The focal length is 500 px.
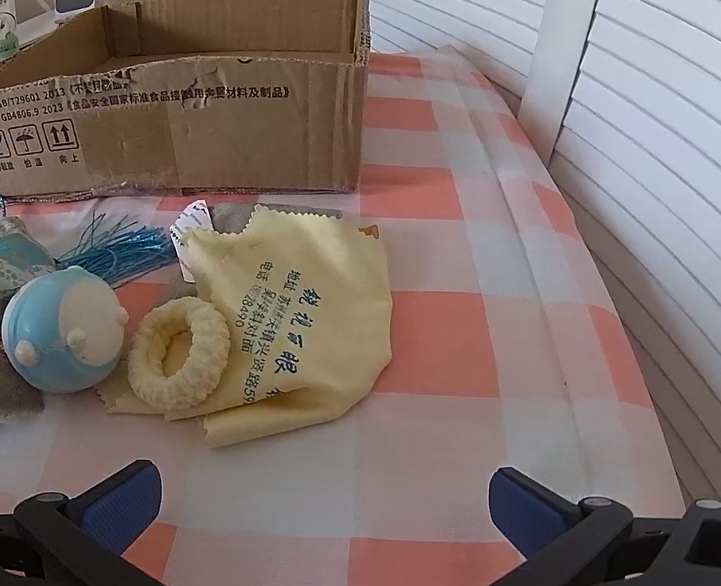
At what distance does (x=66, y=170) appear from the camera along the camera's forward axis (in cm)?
25.7

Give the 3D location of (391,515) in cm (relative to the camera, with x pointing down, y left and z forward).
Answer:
(7.1, -1.1, 15.2)

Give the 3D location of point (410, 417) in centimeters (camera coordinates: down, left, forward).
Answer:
(4.5, -1.8, 18.1)

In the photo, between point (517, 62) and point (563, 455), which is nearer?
point (563, 455)

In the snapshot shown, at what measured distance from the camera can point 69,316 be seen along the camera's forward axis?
0.154 metres

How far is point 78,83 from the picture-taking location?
0.221 meters

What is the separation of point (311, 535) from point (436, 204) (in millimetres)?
194

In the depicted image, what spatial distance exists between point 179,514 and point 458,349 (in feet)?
0.409

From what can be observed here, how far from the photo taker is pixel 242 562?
0.137 m

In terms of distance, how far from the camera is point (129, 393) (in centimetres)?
17.5

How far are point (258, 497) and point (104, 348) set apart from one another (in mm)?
75

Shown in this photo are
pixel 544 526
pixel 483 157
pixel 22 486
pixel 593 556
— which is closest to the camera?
pixel 593 556

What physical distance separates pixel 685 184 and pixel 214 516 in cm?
33.4

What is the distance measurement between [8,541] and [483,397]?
165 millimetres

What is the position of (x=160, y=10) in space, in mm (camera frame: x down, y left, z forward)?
(-276, 184, 409)

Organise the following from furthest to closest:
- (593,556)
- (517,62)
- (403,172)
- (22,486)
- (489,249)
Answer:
(517,62), (403,172), (489,249), (22,486), (593,556)

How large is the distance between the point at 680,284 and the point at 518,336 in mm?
184

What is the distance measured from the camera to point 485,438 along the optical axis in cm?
17.6

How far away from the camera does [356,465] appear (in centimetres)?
16.5

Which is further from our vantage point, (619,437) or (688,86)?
(688,86)

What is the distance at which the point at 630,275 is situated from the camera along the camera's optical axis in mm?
352

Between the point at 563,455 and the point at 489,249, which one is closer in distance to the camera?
the point at 563,455

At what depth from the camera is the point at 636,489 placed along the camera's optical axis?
0.165m
